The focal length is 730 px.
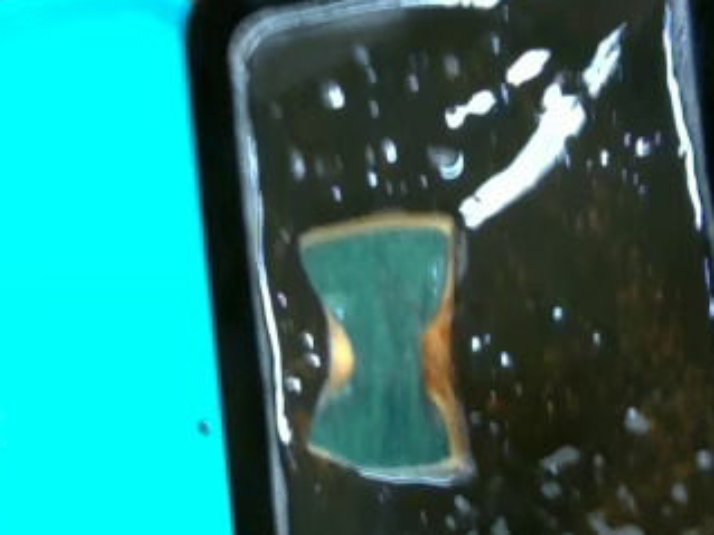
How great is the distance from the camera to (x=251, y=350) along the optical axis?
0.28 m

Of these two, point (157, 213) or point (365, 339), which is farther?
point (157, 213)

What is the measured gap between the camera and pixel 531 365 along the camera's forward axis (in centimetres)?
27.6

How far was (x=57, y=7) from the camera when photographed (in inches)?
12.68

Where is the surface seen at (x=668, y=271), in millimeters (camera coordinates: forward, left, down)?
(269, -113, 2)

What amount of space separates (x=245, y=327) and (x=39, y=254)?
0.360 feet

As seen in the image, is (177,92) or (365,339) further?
(177,92)

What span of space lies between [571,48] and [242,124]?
130 mm

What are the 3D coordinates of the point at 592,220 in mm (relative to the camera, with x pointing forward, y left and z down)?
(275, -87, -17)

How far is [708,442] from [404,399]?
11.0 cm

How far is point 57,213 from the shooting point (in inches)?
12.61

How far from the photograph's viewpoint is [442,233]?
262 millimetres

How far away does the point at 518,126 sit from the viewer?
0.28m

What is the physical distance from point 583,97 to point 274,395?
0.16m

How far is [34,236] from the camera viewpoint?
0.32 meters

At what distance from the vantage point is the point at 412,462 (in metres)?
0.26

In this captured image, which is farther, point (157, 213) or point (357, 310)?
point (157, 213)

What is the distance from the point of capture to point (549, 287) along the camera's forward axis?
27.6cm

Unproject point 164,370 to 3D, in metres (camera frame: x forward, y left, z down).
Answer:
(0.305, 0.082, 0.044)

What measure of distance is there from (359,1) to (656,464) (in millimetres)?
210

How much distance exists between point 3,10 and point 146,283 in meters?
0.14
